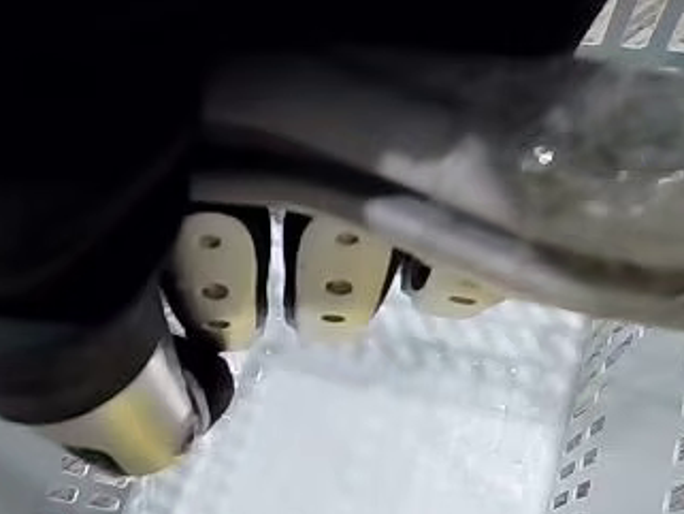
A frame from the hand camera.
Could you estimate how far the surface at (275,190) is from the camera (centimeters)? 7.0 centimeters, roughly.
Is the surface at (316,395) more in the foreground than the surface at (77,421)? No
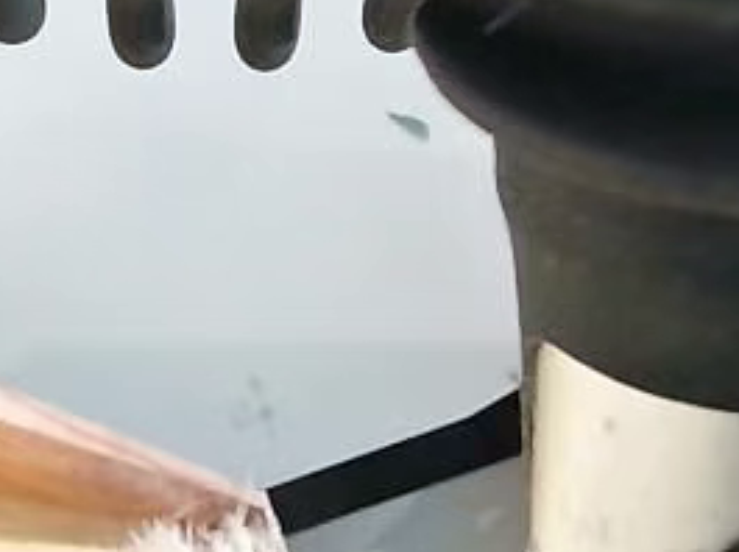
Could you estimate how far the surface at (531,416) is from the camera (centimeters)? 10.5 centimeters, roughly.
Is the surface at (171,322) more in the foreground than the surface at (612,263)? No
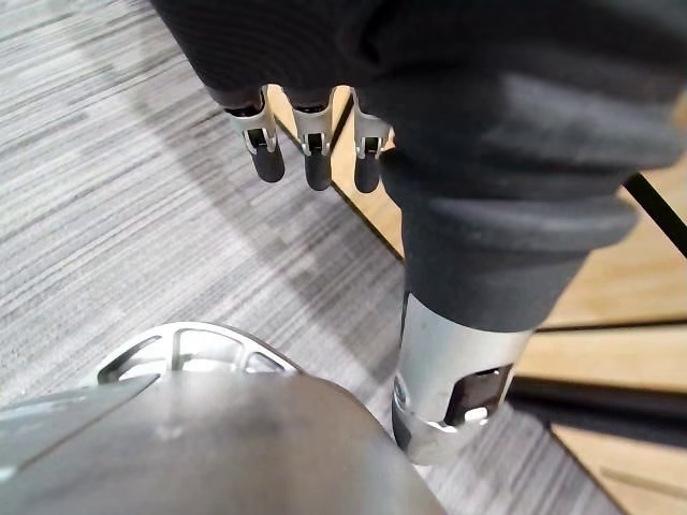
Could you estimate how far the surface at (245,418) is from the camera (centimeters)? 13.2 centimeters, roughly.
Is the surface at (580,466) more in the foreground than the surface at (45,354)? No
